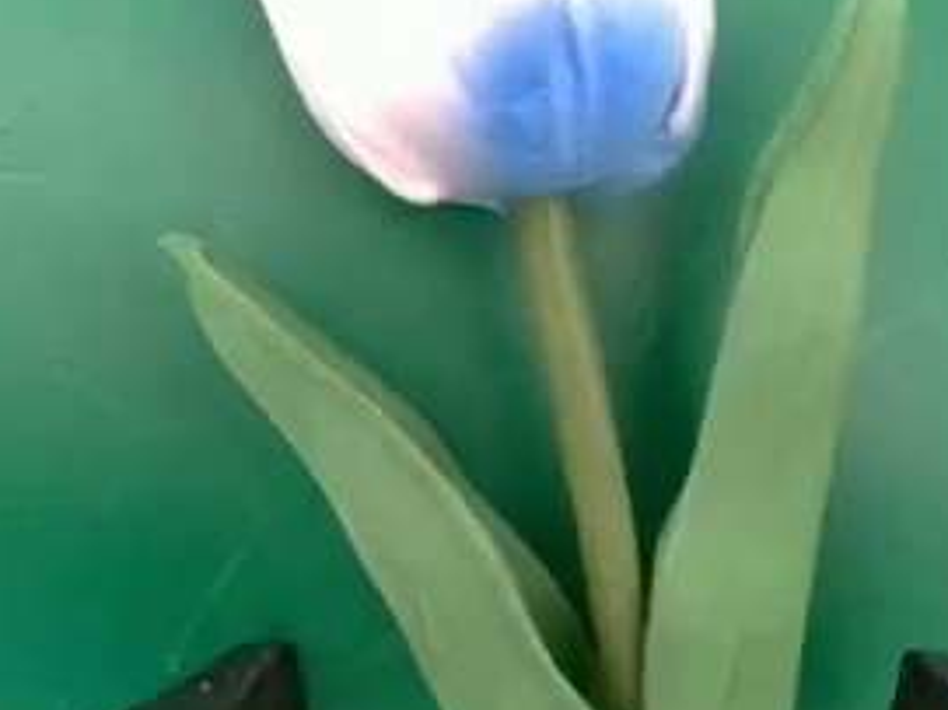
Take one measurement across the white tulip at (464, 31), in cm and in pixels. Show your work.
Physical size ≈ 3.4 cm
Opposite edges: (274, 31), (711, 31)
Apparent size = 711 - 274 = 437 px
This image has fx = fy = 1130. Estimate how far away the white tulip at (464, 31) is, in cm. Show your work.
Distance = focal length * physical size / apparent size = 1130 * 3.4 / 437 = 8.8 cm
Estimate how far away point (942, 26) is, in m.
0.10
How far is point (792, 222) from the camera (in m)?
0.09
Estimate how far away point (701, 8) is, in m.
0.09
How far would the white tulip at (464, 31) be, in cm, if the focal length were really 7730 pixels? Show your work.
Distance = focal length * physical size / apparent size = 7730 * 3.4 / 437 = 60.1 cm
